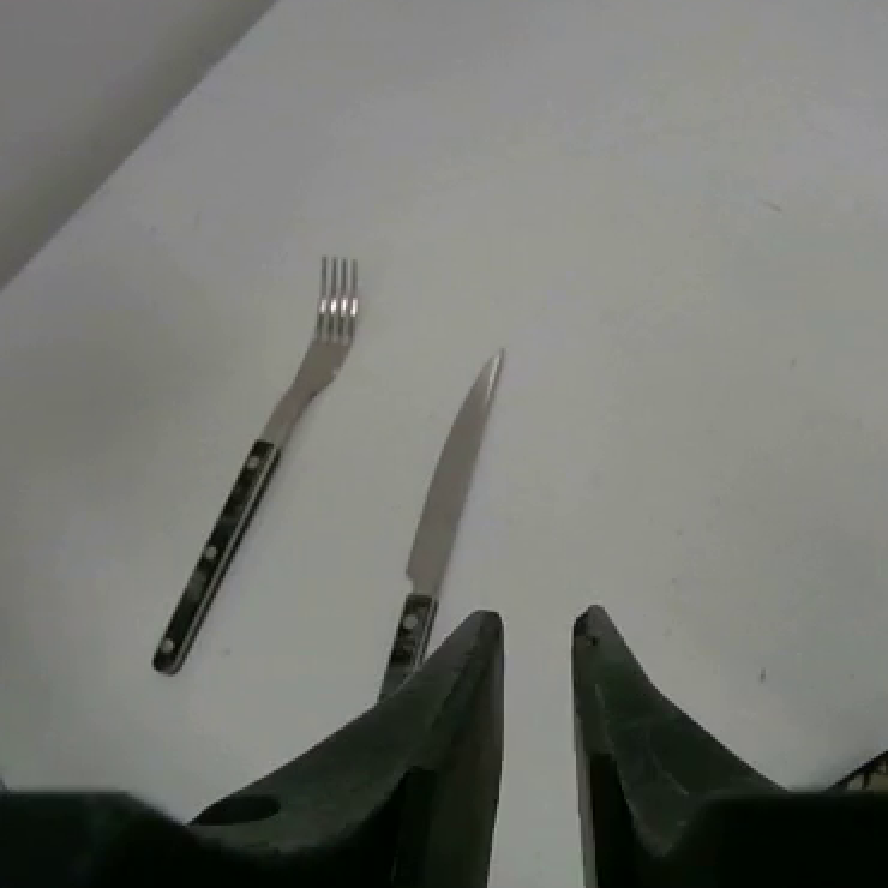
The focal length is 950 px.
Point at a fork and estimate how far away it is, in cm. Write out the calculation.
Pixel: (339, 272)
Edges: (182, 665), (353, 263)
Size in the image = √((353 - 182)² + (665 - 263)²) = 437 px
Actual size ≈ 21.5 cm
Depth = focal length × actual size / size in the image = 950 × 21.5 / 437 = 46.7 cm
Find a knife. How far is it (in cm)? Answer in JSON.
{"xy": [462, 447], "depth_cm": 42.1}
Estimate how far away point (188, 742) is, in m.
0.407
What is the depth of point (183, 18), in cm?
60.5
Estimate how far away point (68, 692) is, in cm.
43.9
